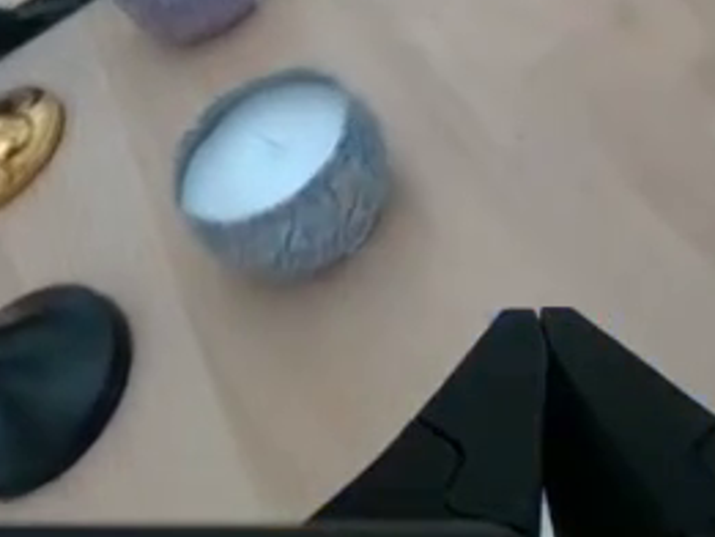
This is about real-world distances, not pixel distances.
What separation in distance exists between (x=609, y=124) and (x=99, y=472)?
0.30 m

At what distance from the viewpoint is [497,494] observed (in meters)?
0.06

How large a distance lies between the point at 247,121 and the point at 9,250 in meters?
0.12

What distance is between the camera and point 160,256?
0.30 metres

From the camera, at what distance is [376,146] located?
251 millimetres

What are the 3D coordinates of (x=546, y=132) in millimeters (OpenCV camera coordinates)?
(99, -71, 451)

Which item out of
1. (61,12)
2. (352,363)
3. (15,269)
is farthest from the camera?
(61,12)

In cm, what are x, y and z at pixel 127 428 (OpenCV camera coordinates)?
(-6.5, 4.5, 26.4)

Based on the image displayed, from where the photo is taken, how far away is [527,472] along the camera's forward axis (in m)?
0.07

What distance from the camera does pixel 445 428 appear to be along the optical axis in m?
0.07

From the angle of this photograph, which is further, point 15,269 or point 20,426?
point 15,269

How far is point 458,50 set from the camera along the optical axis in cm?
51.4

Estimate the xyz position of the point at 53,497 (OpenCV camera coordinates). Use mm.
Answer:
(-84, 63, 263)

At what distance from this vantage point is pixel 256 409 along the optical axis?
247mm

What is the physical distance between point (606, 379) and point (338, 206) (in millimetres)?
164

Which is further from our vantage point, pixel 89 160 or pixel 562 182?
pixel 562 182

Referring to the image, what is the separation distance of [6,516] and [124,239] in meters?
0.09

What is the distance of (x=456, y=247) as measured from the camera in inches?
9.66

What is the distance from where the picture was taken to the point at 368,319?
246mm

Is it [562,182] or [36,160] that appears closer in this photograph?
[36,160]

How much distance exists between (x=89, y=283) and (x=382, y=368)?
0.395 ft

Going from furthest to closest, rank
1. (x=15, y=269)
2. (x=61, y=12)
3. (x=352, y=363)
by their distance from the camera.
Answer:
(x=61, y=12)
(x=15, y=269)
(x=352, y=363)

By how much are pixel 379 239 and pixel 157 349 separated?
0.247ft
